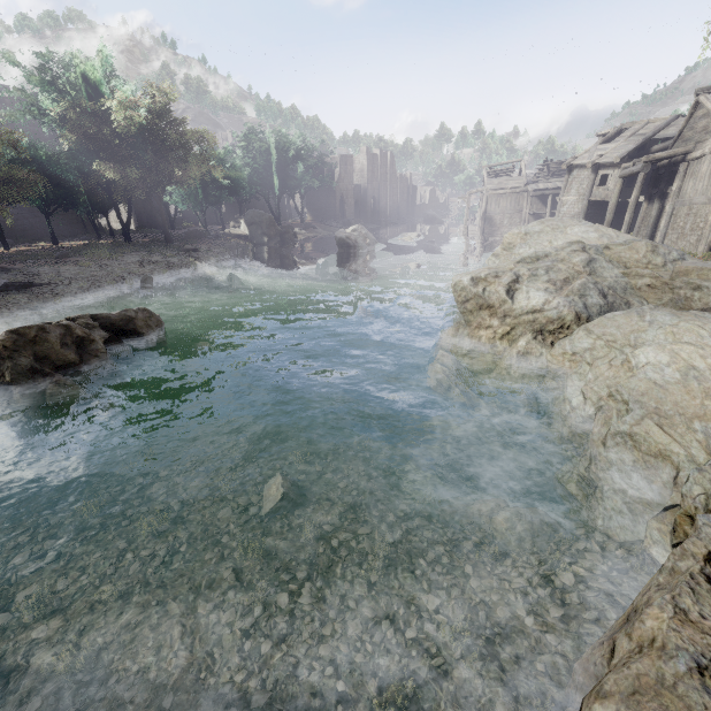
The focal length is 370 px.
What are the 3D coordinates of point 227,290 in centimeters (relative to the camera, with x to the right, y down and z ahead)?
(-760, -385, 2176)

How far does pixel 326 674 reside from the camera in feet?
13.4

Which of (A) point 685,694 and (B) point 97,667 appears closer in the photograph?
(A) point 685,694

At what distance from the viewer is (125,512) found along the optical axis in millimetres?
6523

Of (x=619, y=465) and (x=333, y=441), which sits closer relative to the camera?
(x=619, y=465)

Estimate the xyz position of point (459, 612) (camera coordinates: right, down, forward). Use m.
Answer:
(1.31, 3.24, 4.65)

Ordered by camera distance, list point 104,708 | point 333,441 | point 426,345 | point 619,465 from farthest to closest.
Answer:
point 426,345 → point 333,441 → point 619,465 → point 104,708

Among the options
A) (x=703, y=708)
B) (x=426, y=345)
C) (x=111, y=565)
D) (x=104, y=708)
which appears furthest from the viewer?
(x=426, y=345)

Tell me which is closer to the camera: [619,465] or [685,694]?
[685,694]

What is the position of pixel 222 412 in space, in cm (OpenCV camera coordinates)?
(-348, 149, 963)

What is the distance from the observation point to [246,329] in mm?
16449

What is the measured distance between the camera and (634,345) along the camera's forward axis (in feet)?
26.6

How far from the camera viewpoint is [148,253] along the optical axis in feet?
86.3

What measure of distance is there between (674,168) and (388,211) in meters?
58.2

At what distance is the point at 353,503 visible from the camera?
654cm

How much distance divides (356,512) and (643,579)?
3999 mm

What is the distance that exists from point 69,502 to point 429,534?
21.7 feet

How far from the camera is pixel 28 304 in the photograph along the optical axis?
610 inches

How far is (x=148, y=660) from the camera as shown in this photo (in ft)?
14.1

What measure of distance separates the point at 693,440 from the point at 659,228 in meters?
24.0

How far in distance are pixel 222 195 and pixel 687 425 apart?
125 feet

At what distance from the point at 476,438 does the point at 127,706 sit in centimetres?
759

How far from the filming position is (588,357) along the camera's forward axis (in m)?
8.93
